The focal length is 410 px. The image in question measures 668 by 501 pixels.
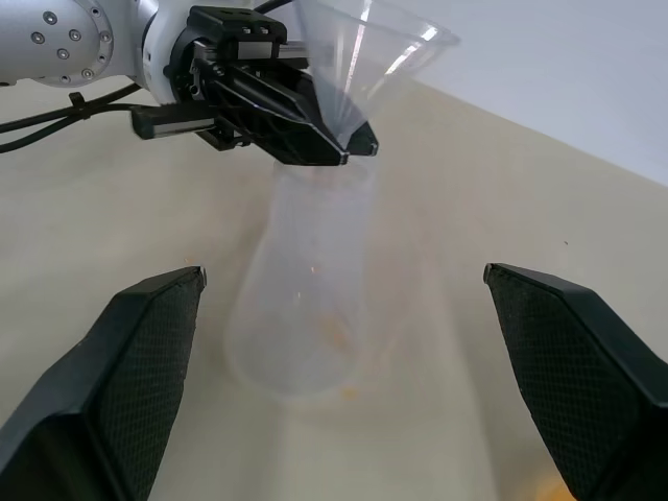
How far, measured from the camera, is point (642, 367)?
0.059 m

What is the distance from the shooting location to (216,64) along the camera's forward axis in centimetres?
17.2

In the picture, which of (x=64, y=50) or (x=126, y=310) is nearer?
(x=126, y=310)

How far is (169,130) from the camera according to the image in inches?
6.77

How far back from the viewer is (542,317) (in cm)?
7.7

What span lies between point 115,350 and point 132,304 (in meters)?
0.012

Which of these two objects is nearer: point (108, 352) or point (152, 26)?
point (108, 352)

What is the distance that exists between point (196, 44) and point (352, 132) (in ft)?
0.288

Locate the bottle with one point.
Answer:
(304, 303)

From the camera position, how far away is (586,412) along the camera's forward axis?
0.210 ft

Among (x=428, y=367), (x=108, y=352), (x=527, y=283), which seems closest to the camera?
(x=108, y=352)

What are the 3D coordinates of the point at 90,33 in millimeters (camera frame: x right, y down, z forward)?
(-119, -108, 203)

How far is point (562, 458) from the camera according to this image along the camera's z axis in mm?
69

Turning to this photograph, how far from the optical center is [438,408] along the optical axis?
0.725 feet

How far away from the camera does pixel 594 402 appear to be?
62 millimetres

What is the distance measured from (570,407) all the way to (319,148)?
10.5 cm

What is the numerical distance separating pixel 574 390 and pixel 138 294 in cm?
7.6

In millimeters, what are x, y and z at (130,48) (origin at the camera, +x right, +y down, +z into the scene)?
(-105, -107, 216)
